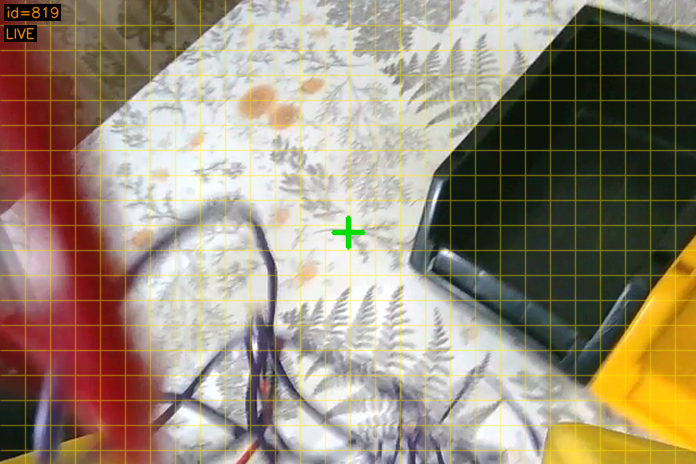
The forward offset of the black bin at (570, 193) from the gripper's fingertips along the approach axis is 0.245 m.
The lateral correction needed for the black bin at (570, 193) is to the right.
